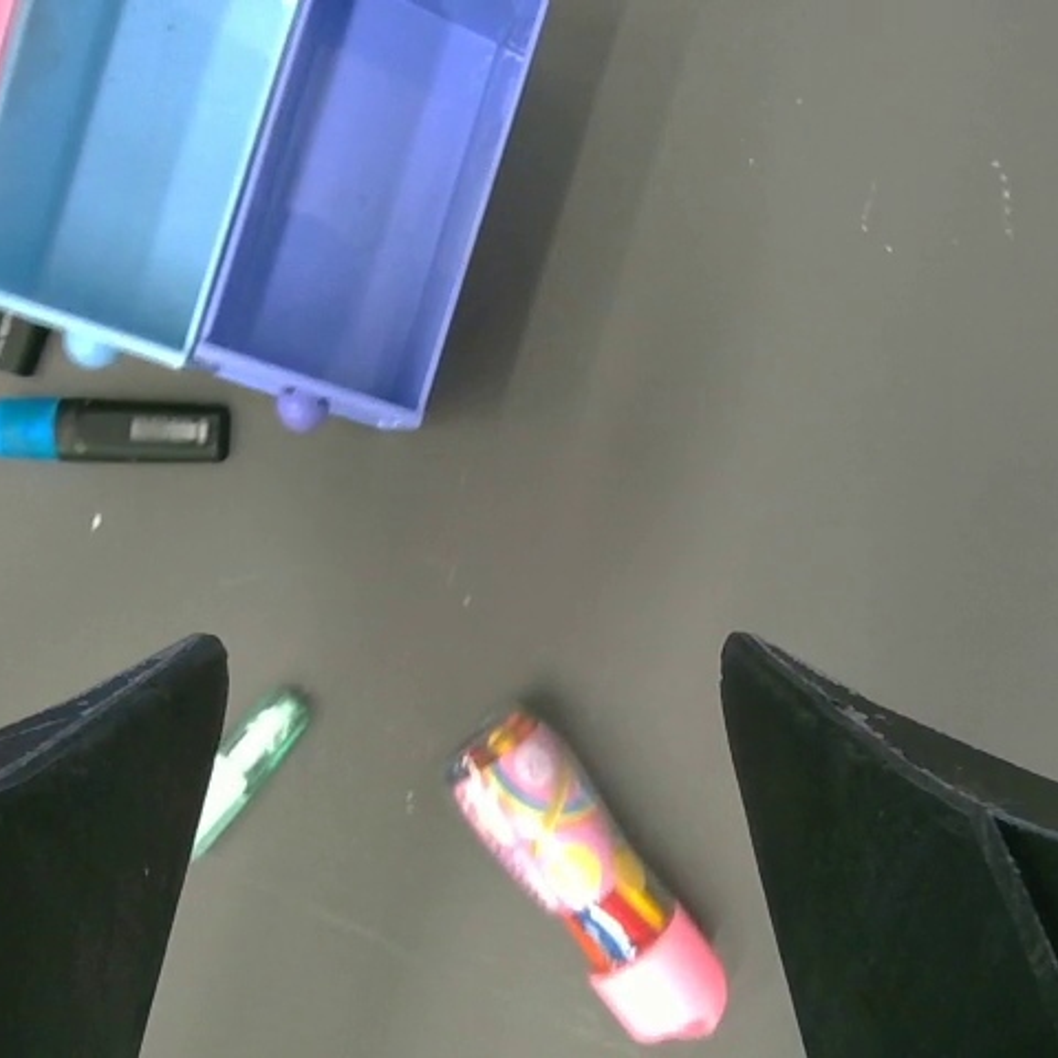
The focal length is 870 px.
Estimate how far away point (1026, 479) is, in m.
0.320
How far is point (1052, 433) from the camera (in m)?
0.319
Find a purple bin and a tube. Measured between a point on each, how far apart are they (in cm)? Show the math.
Purple bin: at (373, 210), depth ≈ 34.7 cm
Tube: at (594, 871), depth ≈ 30.3 cm
Offset across the image ≈ 26.3 cm
Depth offset = 34.7 − 30.3 = 4.4 cm
Straight-line distance = √(offset across the image² + depth offset²) = √(26.3² + 4.4²) = 26.7 cm
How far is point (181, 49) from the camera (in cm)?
31.9
